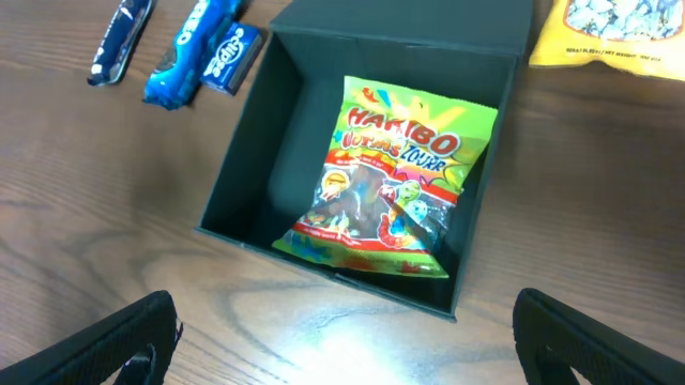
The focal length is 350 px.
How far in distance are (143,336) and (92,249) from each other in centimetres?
38.8

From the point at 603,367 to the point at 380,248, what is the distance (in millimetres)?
208

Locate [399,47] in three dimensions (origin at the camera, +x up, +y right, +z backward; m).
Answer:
(0.110, 0.046, -0.265)

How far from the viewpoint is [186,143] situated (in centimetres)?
39.2

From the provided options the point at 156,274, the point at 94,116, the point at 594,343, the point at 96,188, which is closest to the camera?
the point at 594,343

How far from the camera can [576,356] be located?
67mm

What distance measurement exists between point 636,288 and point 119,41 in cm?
59.1

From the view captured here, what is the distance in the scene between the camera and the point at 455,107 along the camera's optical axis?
281 millimetres

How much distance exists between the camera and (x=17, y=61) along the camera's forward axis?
1.698 feet

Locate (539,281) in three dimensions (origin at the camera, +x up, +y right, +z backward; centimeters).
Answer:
(-7.0, 15.5, -26.7)

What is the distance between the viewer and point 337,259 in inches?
10.90

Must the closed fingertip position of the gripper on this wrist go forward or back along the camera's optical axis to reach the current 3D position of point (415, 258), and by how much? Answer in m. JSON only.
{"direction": "forward", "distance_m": 0.164}

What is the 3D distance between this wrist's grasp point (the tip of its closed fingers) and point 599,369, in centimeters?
5.8

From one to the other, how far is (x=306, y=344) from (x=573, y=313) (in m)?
0.265

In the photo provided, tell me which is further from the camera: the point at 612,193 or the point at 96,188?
the point at 96,188

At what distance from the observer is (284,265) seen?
12.82 inches

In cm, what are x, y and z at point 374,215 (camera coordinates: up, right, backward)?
(-2.0, 2.8, -28.3)

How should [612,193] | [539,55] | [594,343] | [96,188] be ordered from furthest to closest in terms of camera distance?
[96,188], [539,55], [612,193], [594,343]

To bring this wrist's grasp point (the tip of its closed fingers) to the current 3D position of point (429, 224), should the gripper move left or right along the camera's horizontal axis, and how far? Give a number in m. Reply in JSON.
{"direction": "right", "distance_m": 0.075}

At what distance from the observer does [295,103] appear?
0.360m

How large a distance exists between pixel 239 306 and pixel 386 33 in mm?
272

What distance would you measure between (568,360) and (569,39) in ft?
0.987

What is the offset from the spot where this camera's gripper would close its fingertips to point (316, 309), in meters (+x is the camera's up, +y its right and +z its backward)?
(-0.071, -0.020, -0.213)

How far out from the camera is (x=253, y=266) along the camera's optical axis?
0.334 metres

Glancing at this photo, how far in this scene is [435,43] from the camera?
0.825 feet

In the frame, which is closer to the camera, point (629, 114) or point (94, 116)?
point (629, 114)

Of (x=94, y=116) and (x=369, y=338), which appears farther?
(x=94, y=116)
